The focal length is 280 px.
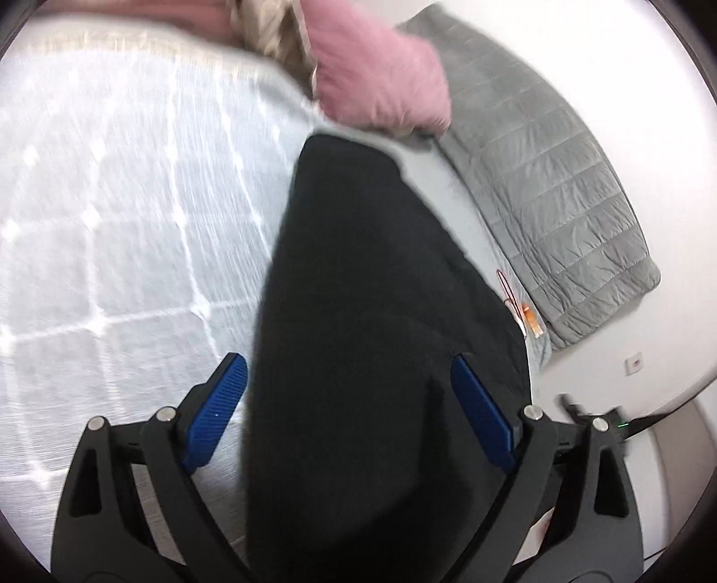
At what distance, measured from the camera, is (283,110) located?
29.3 centimetres

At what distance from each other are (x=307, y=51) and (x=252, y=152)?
1.087ft

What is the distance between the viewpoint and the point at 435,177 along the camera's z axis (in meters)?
0.704

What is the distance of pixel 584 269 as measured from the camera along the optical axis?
0.700 m

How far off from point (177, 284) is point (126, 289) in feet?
0.101

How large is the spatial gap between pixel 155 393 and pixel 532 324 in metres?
0.942

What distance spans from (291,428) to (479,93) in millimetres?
1253

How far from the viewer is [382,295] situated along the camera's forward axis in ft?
0.470

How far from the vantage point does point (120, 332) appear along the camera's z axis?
0.099 m

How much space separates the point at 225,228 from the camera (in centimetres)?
16.5

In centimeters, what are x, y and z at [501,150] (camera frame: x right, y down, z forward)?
(56.8, -50.3, 82.6)

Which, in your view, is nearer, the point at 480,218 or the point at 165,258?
the point at 165,258

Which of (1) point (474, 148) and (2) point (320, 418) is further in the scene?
(1) point (474, 148)

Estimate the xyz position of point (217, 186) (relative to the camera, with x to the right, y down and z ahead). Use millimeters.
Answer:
(-95, -70, 170)

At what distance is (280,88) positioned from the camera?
12.70 inches

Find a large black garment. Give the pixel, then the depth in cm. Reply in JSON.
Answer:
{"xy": [371, 314], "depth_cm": 13.4}

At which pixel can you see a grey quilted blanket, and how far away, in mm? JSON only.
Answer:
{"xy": [559, 179], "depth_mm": 715}

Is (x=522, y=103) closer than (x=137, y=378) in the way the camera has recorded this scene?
No

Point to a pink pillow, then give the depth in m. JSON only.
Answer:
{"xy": [381, 85], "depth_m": 0.405}

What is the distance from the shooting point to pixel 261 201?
0.196m

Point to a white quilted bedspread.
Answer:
(112,202)
